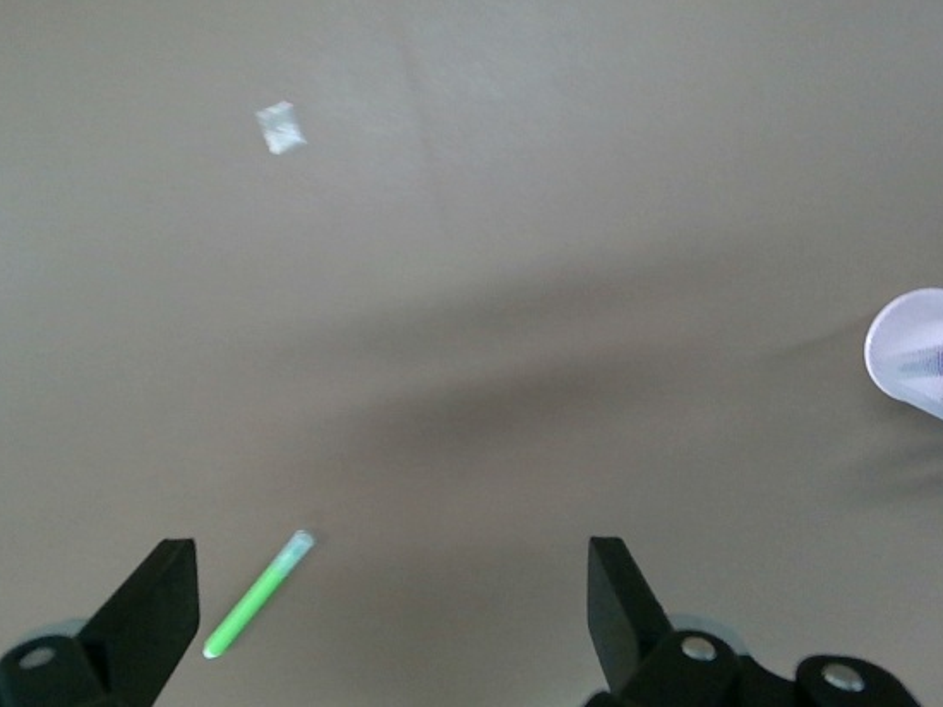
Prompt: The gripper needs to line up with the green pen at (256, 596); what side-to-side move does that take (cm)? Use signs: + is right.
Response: -13

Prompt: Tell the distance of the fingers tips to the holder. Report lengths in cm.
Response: 40

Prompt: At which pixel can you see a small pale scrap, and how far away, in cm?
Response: (278, 127), 45cm

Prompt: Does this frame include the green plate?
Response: Nope.

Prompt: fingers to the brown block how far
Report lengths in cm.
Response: No brown block in view.

